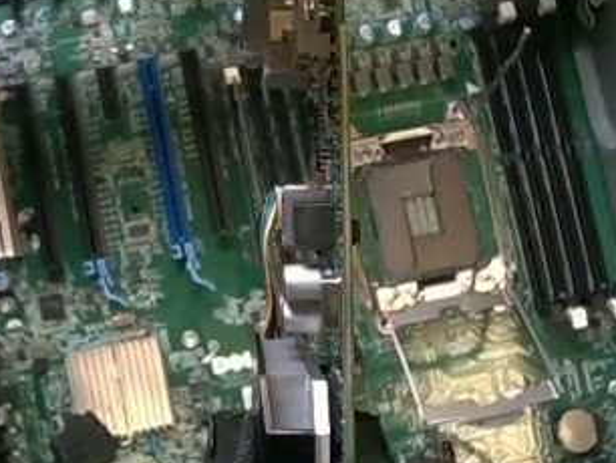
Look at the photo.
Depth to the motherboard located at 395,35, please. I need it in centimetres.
38.5
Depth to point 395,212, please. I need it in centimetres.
39.0
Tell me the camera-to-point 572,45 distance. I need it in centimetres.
39.9
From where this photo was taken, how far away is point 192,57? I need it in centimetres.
37.2
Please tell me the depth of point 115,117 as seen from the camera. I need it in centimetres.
37.2
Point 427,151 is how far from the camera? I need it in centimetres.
39.2
